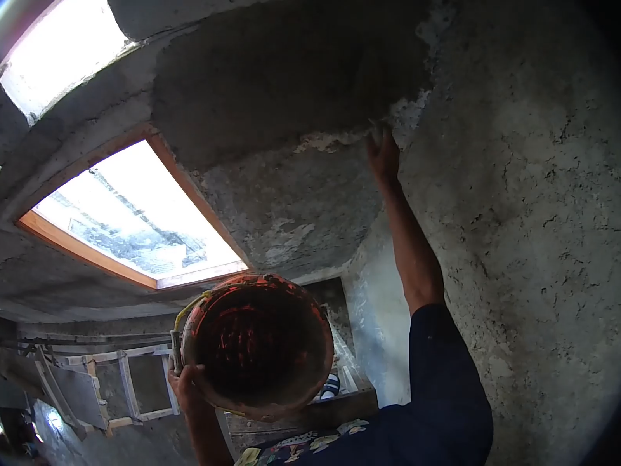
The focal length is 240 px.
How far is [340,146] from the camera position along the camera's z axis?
0.649 metres

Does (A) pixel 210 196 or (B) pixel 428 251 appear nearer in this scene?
(B) pixel 428 251

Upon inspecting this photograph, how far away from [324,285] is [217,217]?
5.836 feet

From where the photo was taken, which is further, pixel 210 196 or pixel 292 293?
pixel 210 196

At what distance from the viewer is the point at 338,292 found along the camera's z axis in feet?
7.712

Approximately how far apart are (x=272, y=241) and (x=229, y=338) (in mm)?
620

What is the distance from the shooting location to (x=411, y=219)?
46.1cm

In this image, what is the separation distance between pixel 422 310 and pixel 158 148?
62.9 centimetres

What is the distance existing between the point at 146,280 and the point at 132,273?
0.161 metres

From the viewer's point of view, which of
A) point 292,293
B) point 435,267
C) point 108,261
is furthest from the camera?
point 108,261

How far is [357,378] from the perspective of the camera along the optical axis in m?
0.532

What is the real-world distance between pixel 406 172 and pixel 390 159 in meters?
0.348

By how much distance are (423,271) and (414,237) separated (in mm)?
71

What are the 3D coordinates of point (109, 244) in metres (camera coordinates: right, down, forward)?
(-0.919, 0.053, 0.811)

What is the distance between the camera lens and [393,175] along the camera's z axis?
50.1 centimetres

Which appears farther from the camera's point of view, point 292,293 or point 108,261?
point 108,261

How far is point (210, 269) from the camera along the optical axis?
1.458 meters

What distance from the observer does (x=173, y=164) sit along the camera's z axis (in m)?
0.510

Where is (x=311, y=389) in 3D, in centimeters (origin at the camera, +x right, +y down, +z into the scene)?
(0.9, 31.1, 40.5)

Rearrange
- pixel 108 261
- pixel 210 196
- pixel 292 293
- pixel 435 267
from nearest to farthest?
pixel 435 267, pixel 292 293, pixel 210 196, pixel 108 261

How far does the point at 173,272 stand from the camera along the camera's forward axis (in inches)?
52.17

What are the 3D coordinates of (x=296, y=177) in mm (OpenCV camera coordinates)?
(-43, -171, 722)

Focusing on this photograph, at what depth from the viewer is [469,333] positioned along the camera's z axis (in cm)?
52.7
